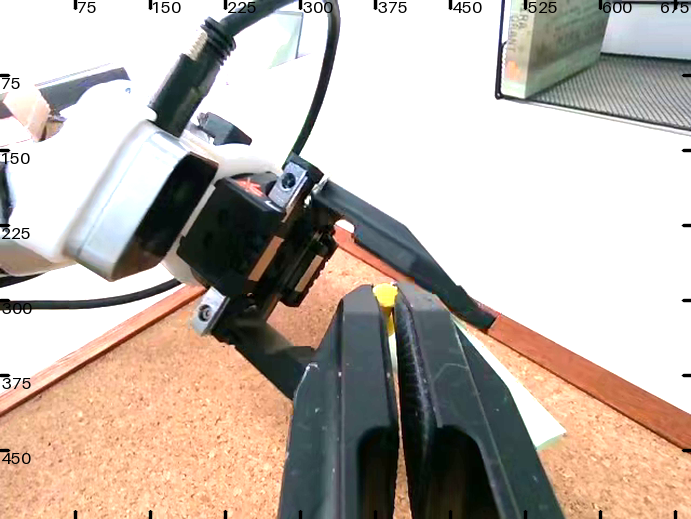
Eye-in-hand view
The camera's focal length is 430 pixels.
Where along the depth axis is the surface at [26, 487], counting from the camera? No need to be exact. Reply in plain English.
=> Along the camera's viewing axis, the surface at [26, 487] is 21 cm out.
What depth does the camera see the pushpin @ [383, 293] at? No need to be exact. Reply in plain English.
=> The pushpin @ [383, 293] sits 9 cm from the camera.
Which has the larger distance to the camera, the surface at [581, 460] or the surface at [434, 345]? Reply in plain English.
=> Checking the surface at [581, 460] against the surface at [434, 345], the farther from the camera turns out to be the surface at [581, 460].
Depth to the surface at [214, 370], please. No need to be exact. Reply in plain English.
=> The surface at [214, 370] is at a depth of 25 cm.
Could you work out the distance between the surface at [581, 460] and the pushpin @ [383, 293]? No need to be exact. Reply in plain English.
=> Taking depth into account, the surface at [581, 460] and the pushpin @ [383, 293] are 15 cm apart.
